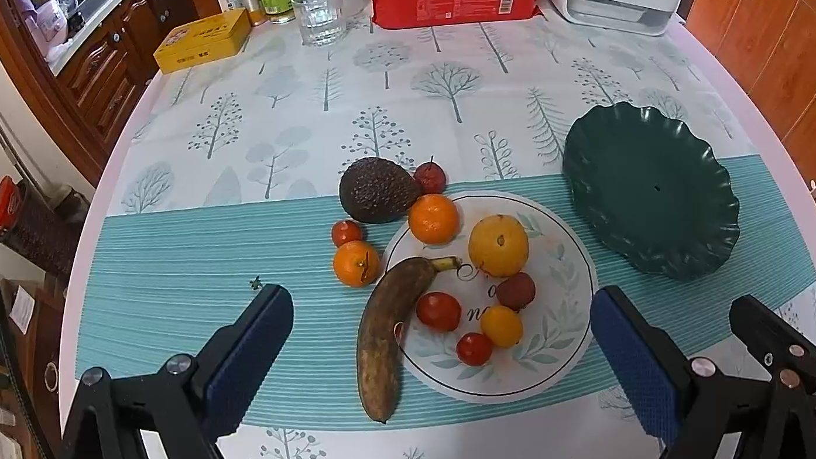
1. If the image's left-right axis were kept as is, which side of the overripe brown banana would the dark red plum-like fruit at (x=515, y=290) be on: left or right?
right
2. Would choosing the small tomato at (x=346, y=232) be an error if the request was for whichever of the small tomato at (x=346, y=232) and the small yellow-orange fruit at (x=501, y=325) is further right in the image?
yes
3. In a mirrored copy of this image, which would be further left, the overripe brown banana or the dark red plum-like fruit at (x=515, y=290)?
the dark red plum-like fruit
